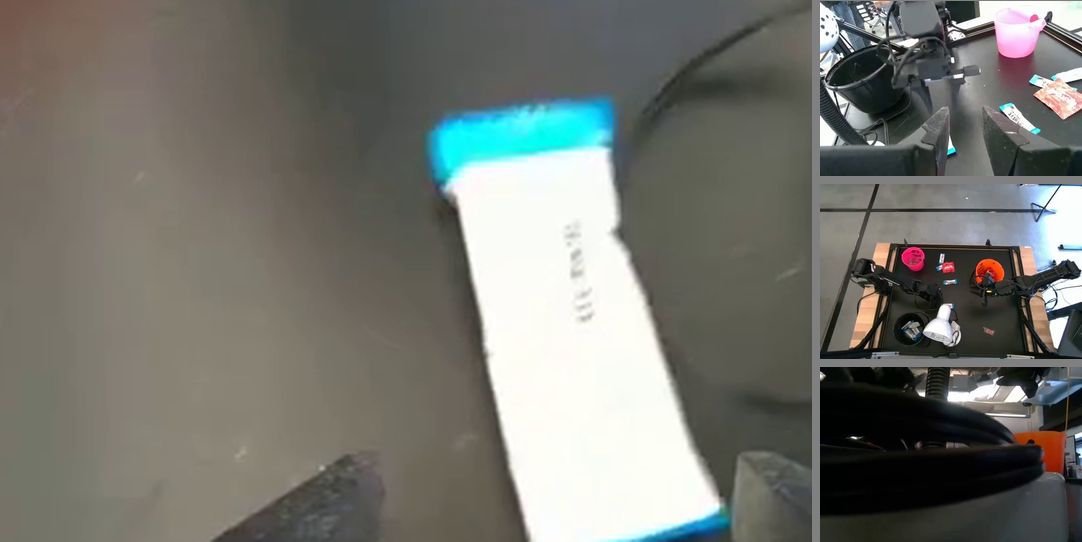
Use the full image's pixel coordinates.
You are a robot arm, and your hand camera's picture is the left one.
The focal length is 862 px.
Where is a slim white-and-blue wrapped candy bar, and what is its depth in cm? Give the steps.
Position in the image: (568, 339)
Edges: (484, 355), (651, 318)
Size in the image = √((651 - 484)² + (355 - 318)²) = 171 px
Real size ≈ 2.9 cm
Depth = focal length × real size / size in the image = 862 × 2.9 / 171 = 14.6 cm
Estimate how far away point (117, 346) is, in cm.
15.5
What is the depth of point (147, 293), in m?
0.159
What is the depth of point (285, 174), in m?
0.169
